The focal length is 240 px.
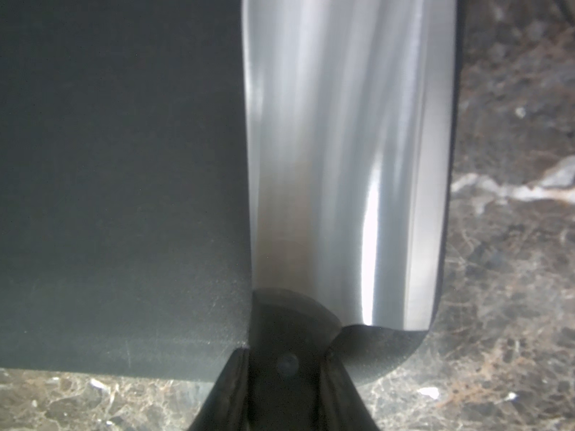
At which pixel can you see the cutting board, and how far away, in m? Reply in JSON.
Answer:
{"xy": [88, 187], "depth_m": 0.089}

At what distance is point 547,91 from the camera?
0.085 m

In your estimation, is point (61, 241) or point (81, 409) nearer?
point (61, 241)

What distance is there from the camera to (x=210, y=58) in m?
0.078

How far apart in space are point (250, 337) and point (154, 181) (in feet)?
0.218

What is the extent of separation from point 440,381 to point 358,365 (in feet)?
0.137

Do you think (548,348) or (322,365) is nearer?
(322,365)

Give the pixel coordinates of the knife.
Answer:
[341, 149]

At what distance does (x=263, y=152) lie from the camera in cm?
8.3

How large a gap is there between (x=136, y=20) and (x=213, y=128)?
0.039 meters

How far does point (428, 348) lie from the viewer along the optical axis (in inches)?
4.09

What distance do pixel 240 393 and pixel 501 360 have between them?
111mm

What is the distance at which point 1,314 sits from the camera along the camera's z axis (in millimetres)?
101

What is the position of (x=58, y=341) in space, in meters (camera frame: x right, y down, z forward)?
(-0.102, 0.052, 0.104)

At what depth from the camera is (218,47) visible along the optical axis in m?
0.077

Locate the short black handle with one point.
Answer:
[286,320]

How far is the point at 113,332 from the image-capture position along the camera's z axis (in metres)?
0.102

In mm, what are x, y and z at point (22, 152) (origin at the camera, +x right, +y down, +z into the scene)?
(-98, -22, 86)

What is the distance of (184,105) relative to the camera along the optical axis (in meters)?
0.080
